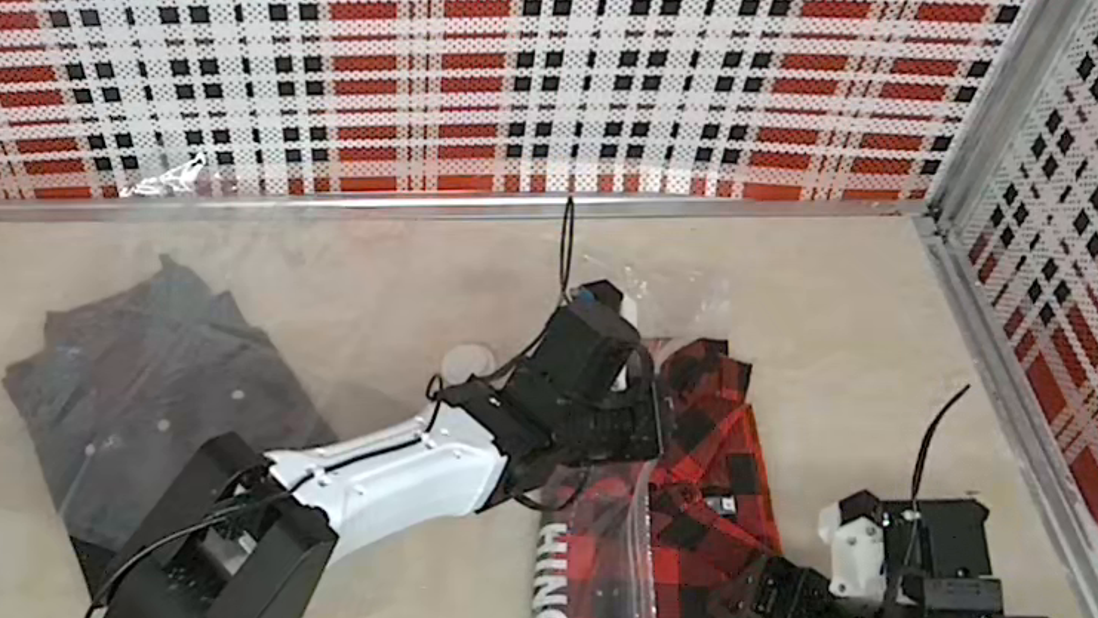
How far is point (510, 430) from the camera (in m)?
0.749
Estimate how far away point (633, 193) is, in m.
1.277
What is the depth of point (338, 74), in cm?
116.9
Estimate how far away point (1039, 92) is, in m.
1.110
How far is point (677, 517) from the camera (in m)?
0.964
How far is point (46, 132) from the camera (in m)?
1.218
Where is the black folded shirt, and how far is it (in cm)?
(125, 372), 102.1 cm
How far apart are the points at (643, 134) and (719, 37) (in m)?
0.150
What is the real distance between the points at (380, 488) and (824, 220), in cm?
82.6
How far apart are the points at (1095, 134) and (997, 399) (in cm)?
27.0
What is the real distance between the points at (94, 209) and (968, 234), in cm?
102.4
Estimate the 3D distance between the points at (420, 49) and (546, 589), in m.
0.566
